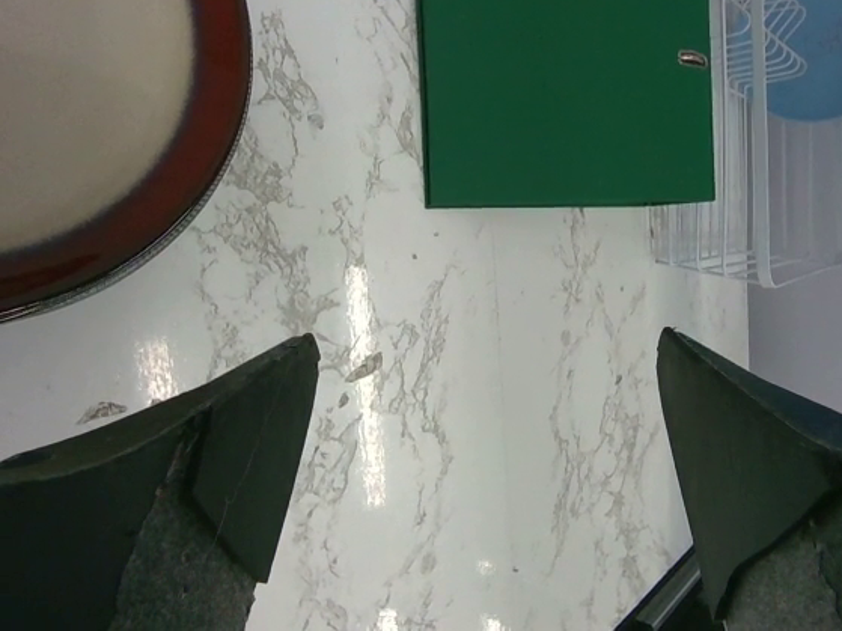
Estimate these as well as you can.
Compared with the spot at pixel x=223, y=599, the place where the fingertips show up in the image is higher.
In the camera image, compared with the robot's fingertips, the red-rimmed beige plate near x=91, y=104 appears higher.
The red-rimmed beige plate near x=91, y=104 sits 17 centimetres from the gripper's fingertips.
